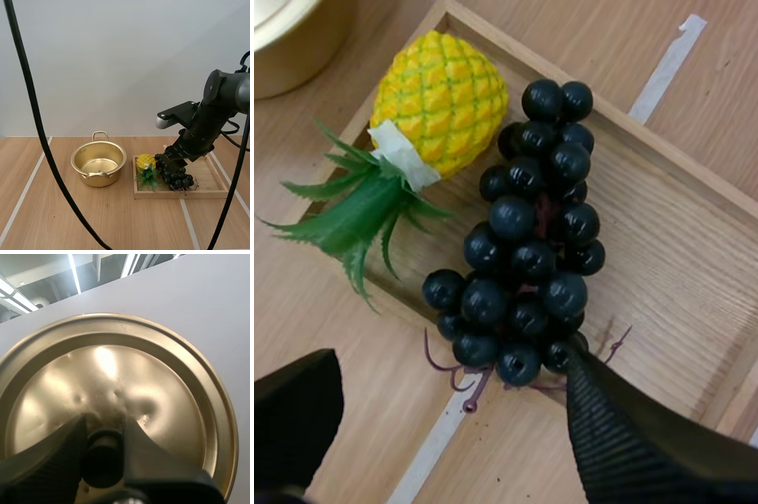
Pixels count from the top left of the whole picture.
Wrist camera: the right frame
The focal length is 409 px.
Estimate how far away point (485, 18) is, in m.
0.24
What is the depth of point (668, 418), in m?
0.07
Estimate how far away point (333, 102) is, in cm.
23.9
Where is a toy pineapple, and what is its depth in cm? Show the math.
Pixel: (440, 100)
Opposite edges: (325, 253), (474, 49)
Size in pixels = sqrt((474 - 325)^2 + (253 - 49)^2) = 253 px
Physical size: about 11.3 cm
Depth = focal length * physical size / size in pixels = 409 * 11.3 / 253 = 18.3 cm
